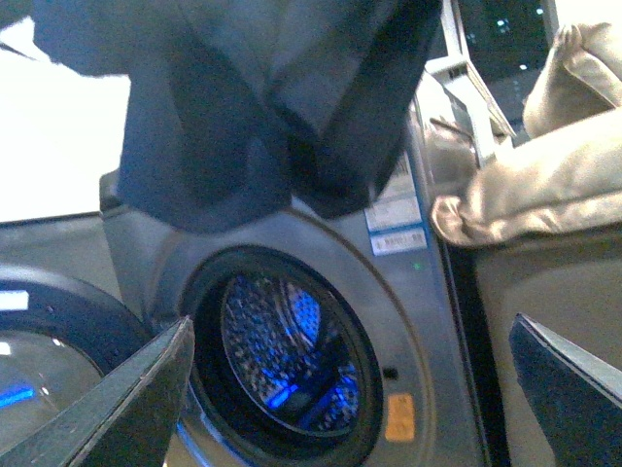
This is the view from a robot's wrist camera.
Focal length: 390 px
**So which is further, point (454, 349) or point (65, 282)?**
Point (65, 282).

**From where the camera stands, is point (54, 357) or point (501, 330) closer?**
Point (501, 330).

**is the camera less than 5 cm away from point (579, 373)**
No.

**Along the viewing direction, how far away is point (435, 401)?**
43.9 cm.

